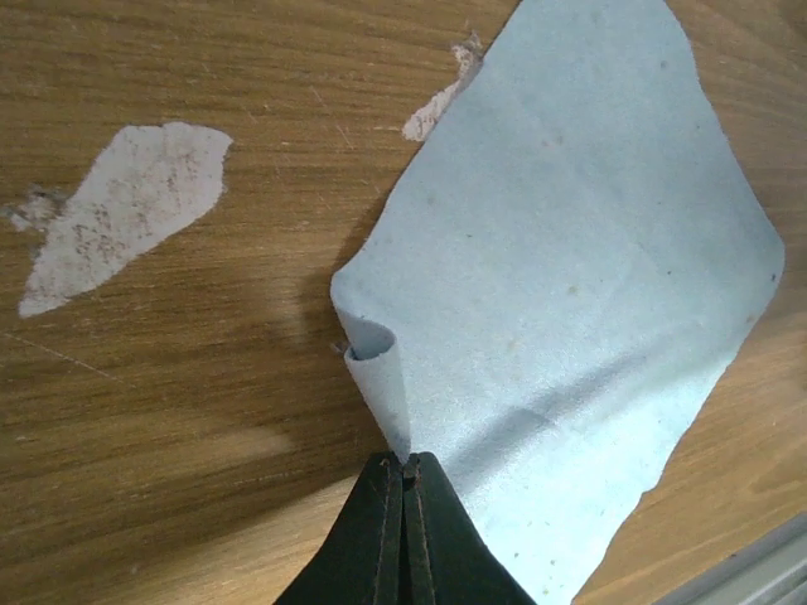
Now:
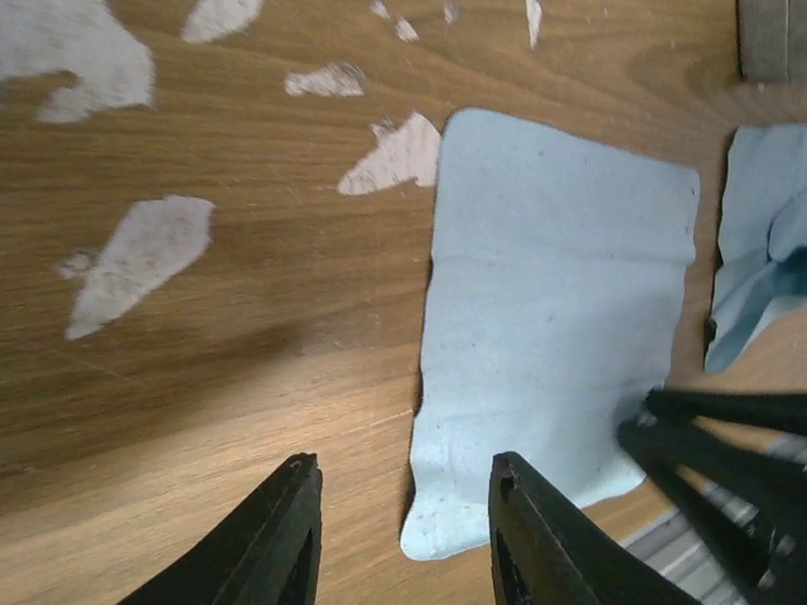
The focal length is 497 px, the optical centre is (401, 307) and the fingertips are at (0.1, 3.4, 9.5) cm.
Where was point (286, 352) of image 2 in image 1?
[321, 346]
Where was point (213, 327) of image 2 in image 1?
[226, 308]
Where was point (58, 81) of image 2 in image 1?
out of view
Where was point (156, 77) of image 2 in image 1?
out of view
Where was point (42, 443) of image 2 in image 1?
out of view
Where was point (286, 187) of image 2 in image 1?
[334, 122]
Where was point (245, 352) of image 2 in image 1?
[267, 344]
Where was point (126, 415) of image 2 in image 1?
[101, 421]
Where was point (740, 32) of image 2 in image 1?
out of view
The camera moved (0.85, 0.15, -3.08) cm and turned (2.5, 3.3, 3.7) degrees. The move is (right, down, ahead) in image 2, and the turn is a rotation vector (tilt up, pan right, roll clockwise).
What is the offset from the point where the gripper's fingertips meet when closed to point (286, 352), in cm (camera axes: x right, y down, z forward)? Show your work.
Match in image 1: (321, 346)
Lens distortion: small
Without the rotation = (321, 346) rotated by (-2.5, -3.3, -3.7) degrees = (294, 375)
Disparity in y = 375 - 352 = 23 px
Pixels from centre = 375 - 307 = 68 px
Depth = (focal length * move down - pixels from centre * move ahead) / disparity = (497 * 0.15 - 68 * (-3.08)) / 23 = (74.55 - (-209.44)) / 23 = 283.99 / 23 = 12.3 cm
Right of the camera = (x - centre x) * depth / focal length = (286 - 401) * 12.3 / 497 = -2.8 cm
Down from the camera = (y - centre y) * depth / focal length = (352 - 307) * 12.3 / 497 = 1.1 cm
Offset = (right, down, depth) - fingertips = (-2.8, 1.1, 12.3) - (0.1, 3.4, 9.5) = (-2.9, -2.3, 2.8) cm
Would closing now pinch that exact spot? no
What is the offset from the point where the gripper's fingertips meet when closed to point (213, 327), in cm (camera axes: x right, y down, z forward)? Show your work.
Match in image 1: (226, 308)
Lens distortion: small
Without the rotation = (226, 308) rotated by (-2.5, -3.3, -3.7) degrees = (194, 342)
Disparity in x = 194 - 213 = -19 px
Pixels from centre = 194 - 401 = -207 px
Depth = (focal length * move right - pixels from centre * move ahead) / disparity = (497 * 0.85 - (-207) * (-3.08)) / (-19) = (422.45 - 637.56) / (-19) = -215.11 / (-19) = 11.3 cm
Right of the camera = (x - centre x) * depth / focal length = (213 - 401) * 11.3 / 497 = -4.3 cm
Down from the camera = (y - centre y) * depth / focal length = (327 - 307) * 11.3 / 497 = 0.5 cm
Offset = (right, down, depth) - fingertips = (-4.3, 0.5, 11.3) - (0.1, 3.4, 9.5) = (-4.4, -2.9, 1.8) cm
Would closing now pinch that exact spot? no
